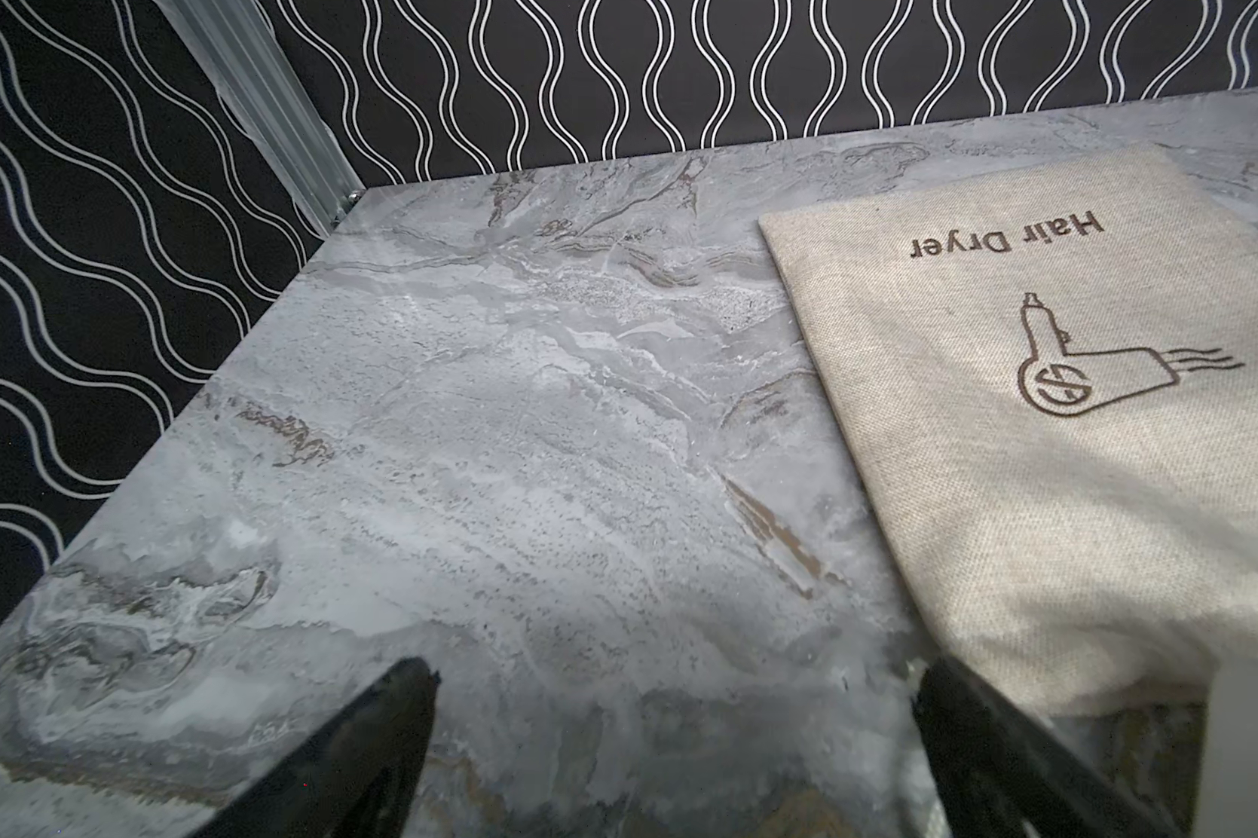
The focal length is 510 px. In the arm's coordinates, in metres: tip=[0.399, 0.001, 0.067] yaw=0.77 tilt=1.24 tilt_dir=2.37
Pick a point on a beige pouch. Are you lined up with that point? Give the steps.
Beige pouch: at (1104, 461)
Spot straight below the gripper: (705, 763)
Offset right in the picture ≈ 0.142 m
Offset up in the picture ≈ 0.079 m
Picture right, in the arm's axes = (cos(yaw), sin(yaw)) = (cos(0.77), sin(0.77)) = (0.718, 0.696)
Picture up, in the arm's axes = (-sin(yaw), cos(yaw)) = (-0.696, 0.718)
Move = offset right × picture right + offset up × picture up = 0.142 × (0.718, 0.696) + 0.079 × (-0.696, 0.718) = (0.047, 0.156) m
Target = tip + move = (0.399, 0.001) + (0.047, 0.156) = (0.446, 0.157) m
Length of the move = √(0.047² + 0.156²) = 0.163 m
Lined up (within 0.02 m)? 0.163 ≥ 0.02, so no
